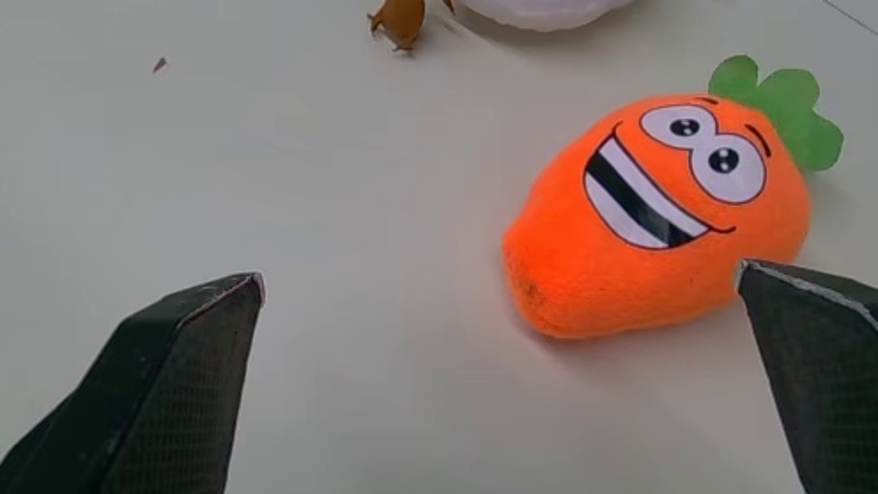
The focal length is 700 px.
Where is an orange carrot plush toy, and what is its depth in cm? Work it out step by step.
Position in the image: (631, 236)
Edges: (627, 106), (719, 305)
Size in the image = sqrt((719 - 627)^2 + (305 - 106)^2) = 219 px
Physical size: about 6.2 cm
Depth = focal length * physical size / size in the image = 700 * 6.2 / 219 = 19.8 cm
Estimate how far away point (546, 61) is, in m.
0.262
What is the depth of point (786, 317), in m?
0.089
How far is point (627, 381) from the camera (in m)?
0.197
